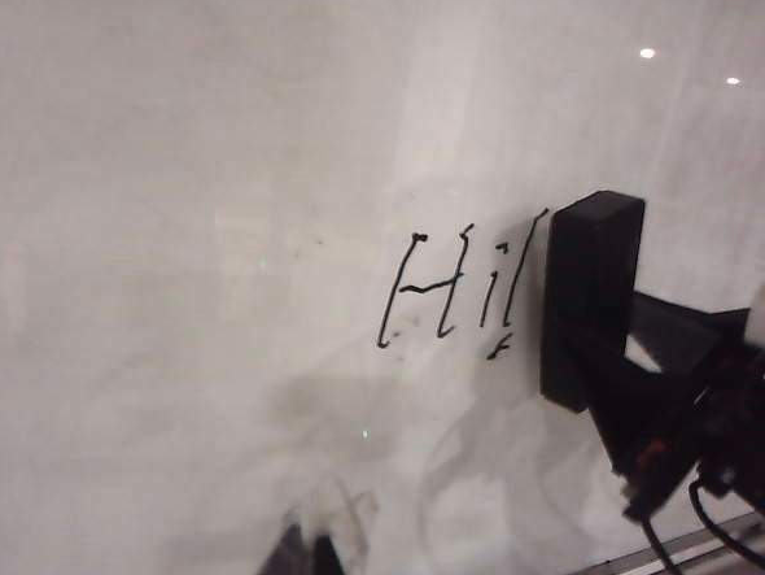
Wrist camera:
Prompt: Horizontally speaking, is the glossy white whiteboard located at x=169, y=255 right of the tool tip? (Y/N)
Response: N

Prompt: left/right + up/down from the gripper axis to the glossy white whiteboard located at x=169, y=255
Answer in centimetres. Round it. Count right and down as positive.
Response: -8, +3

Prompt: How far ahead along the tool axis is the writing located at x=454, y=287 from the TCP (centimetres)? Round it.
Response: 25

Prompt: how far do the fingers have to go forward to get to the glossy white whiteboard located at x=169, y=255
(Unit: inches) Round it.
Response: 7

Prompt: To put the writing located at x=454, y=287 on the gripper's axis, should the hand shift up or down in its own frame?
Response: down

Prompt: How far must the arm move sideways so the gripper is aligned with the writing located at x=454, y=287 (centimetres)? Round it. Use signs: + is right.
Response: +6

